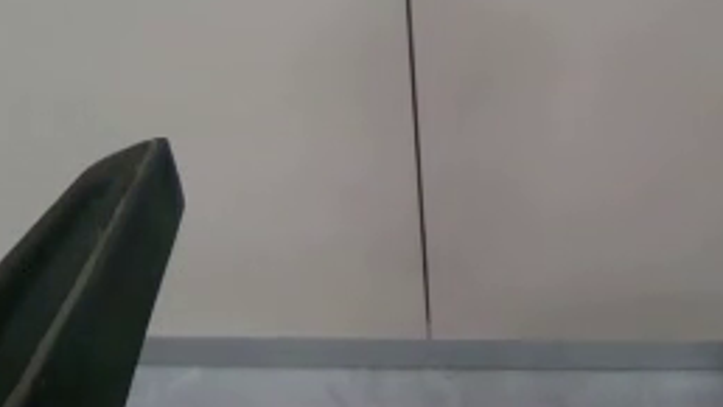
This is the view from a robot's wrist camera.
[request] Given the point at (679, 383) and the point at (545, 248), return the one closer to the camera.
[reply] point at (545, 248)
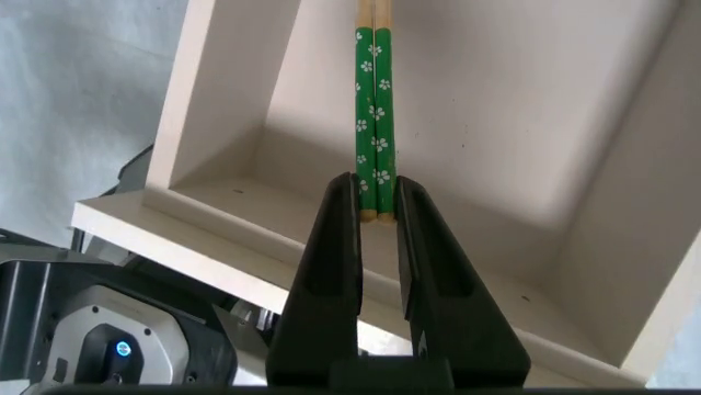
[request] Given the point at (192, 135) and the point at (131, 150), return the one closer to the camera.
[reply] point at (192, 135)
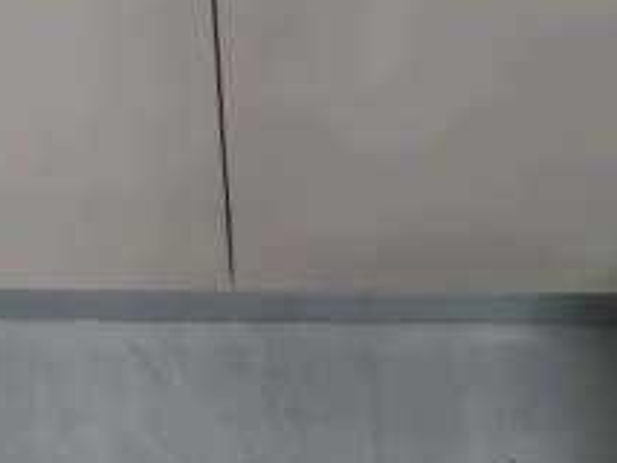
[request] Given the point at (140, 102) and the point at (97, 360), return the one closer to the camera.
[reply] point at (140, 102)
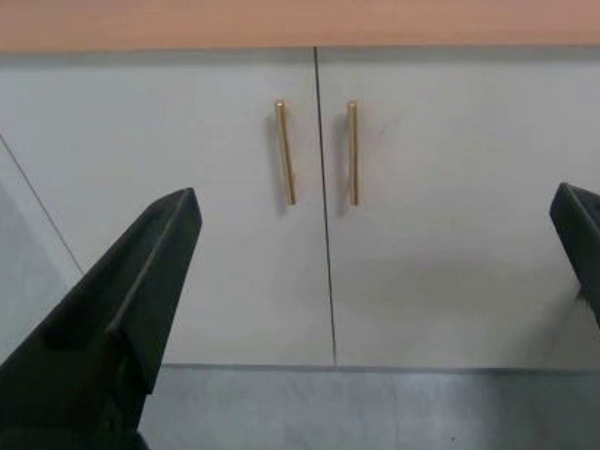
[request] Given the point at (178, 110) and the point at (590, 332), return the one closer to the camera.
[reply] point at (178, 110)
